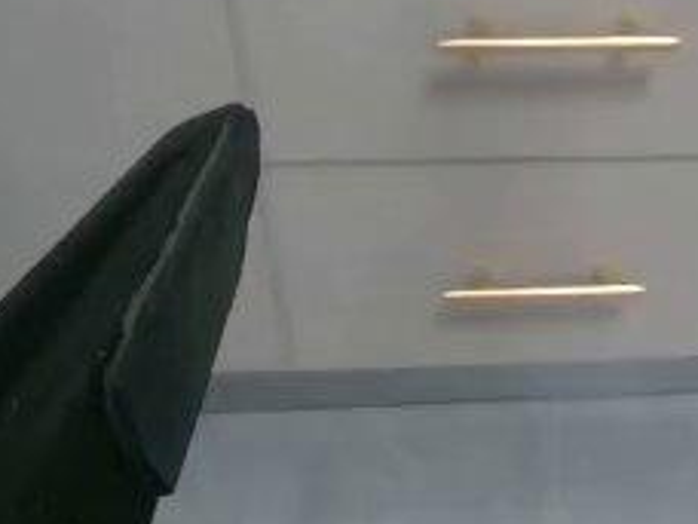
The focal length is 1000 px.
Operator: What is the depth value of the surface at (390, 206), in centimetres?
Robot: Approx. 69 centimetres.
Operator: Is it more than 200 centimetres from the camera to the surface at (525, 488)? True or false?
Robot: False.
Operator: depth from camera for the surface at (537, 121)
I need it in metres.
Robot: Approx. 0.64 metres.
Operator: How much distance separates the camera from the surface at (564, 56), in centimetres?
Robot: Approx. 60 centimetres.
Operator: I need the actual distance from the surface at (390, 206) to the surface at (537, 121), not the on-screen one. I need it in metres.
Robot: Approx. 0.12 metres.
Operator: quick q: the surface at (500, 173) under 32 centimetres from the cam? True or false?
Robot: False.
